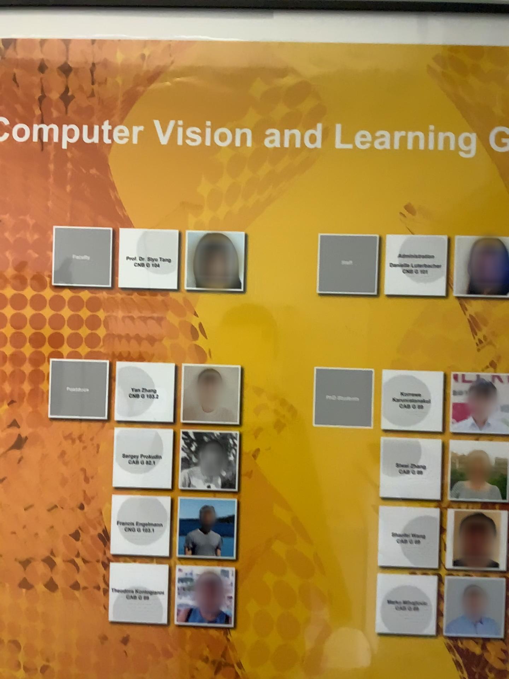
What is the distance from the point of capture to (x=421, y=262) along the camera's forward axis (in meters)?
0.71

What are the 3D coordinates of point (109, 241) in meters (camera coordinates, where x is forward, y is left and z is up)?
(0.72, 0.18, 0.12)

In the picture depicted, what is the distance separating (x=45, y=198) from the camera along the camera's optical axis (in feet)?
2.39

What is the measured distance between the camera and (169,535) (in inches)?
28.4

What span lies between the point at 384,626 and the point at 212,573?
228mm

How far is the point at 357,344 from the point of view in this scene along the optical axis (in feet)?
2.34

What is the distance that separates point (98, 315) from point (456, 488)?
0.50 metres

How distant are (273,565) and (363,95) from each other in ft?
1.98

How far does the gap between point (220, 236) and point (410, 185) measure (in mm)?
248

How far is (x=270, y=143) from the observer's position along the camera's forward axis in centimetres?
72

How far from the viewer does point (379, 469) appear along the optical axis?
2.35ft

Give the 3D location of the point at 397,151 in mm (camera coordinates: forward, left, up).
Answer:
(713, -182, 228)

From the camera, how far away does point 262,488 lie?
721 millimetres

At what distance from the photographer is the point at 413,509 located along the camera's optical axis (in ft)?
2.34

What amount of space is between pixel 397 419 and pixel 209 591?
0.32 m

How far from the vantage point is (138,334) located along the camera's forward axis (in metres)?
0.72

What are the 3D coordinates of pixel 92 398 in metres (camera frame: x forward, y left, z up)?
(0.73, 0.21, -0.08)

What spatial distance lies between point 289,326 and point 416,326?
0.16 metres
